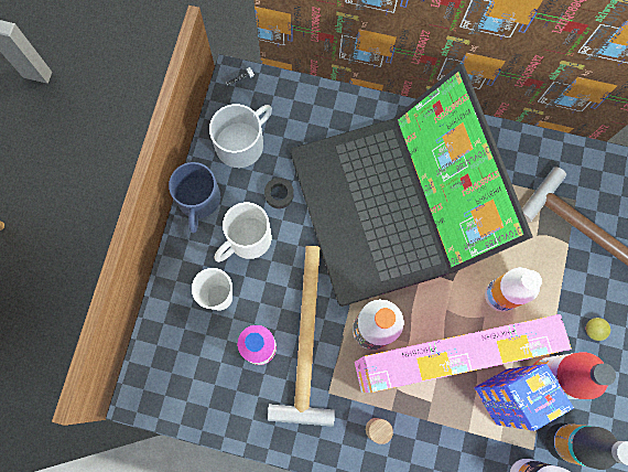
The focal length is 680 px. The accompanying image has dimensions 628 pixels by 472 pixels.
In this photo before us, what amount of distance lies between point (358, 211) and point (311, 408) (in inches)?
13.90

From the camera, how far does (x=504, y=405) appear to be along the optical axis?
1052 mm

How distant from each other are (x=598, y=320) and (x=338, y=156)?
52.6 cm

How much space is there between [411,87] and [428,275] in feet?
2.46

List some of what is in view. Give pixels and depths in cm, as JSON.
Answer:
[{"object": "mug", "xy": [245, 232], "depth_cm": 122.5}, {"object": "bottle", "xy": [378, 324], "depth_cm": 100.5}]

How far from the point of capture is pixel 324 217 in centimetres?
122.4

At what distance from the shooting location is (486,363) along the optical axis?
1.00 metres

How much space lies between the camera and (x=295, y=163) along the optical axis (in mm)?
1246

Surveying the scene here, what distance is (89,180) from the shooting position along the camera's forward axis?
2.15 m

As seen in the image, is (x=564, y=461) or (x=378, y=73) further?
(x=378, y=73)

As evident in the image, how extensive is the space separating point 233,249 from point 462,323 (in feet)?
1.38

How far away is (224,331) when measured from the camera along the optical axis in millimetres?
1189

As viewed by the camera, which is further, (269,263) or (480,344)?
(269,263)

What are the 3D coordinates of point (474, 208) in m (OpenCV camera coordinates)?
(0.264, -0.045, 1.138)

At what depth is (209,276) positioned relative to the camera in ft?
3.73

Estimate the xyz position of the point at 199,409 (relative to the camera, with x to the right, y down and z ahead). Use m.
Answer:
(-0.195, 0.295, 1.158)

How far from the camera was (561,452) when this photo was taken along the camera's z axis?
3.603 ft

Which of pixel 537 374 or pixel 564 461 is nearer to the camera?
pixel 537 374
